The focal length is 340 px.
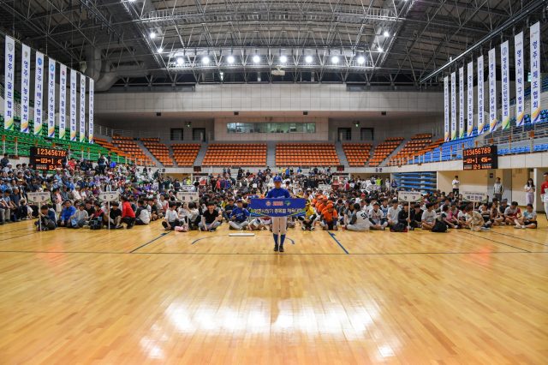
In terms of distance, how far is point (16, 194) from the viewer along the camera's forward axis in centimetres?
1329

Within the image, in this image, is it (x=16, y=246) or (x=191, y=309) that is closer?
(x=191, y=309)

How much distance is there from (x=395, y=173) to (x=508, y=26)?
50.7 feet

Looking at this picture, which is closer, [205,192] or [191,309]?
[191,309]

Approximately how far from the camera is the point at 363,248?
27.5ft

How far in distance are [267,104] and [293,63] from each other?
4760 millimetres

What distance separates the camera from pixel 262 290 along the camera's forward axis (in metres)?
5.08

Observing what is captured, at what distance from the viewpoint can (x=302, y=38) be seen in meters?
31.0

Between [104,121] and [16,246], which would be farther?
[104,121]

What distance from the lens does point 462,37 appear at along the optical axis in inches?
1058

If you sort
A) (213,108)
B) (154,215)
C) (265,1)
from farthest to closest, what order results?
(213,108)
(265,1)
(154,215)

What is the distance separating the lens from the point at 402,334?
3646 millimetres

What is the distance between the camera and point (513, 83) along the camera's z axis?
2977 centimetres

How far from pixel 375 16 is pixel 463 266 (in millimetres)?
21208

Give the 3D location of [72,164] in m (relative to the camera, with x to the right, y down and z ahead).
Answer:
(-11.64, -1.06, 19.34)

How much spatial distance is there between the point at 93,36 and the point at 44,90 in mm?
7653

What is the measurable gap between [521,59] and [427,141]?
59.1 feet

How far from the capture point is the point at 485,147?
59.0ft

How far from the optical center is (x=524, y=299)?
4.67m

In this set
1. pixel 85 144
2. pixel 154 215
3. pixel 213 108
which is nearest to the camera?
pixel 154 215

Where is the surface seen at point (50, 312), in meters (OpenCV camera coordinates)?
(-2.81, 1.63, 4.22)

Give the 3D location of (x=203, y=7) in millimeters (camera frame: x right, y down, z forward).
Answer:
(-5459, -13531, 25891)

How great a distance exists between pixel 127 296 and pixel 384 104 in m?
33.7
